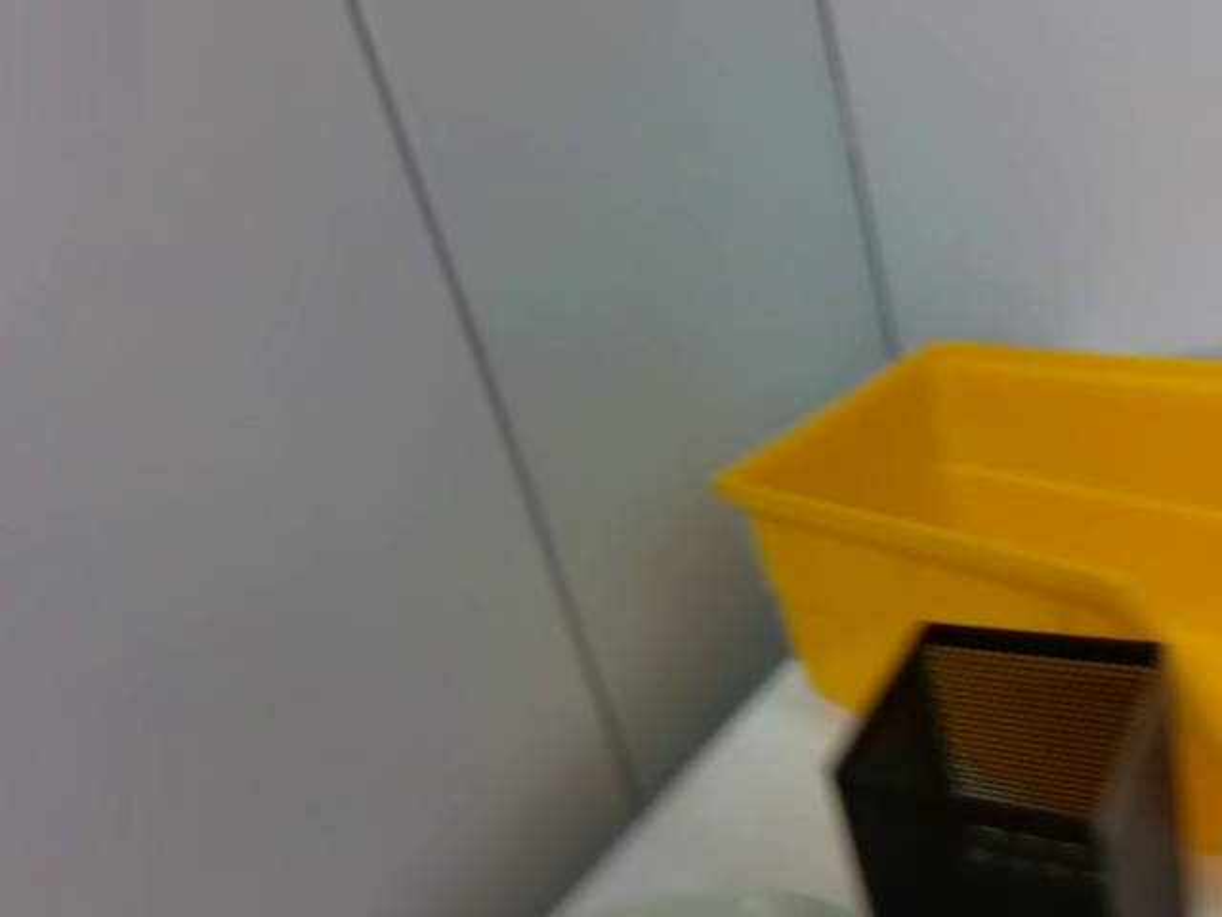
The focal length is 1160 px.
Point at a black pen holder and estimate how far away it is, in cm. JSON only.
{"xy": [1012, 784], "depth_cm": 36.8}
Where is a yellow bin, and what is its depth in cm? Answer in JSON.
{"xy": [993, 554], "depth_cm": 37.0}
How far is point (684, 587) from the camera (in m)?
0.563
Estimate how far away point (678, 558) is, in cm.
55.9
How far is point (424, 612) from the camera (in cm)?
43.3
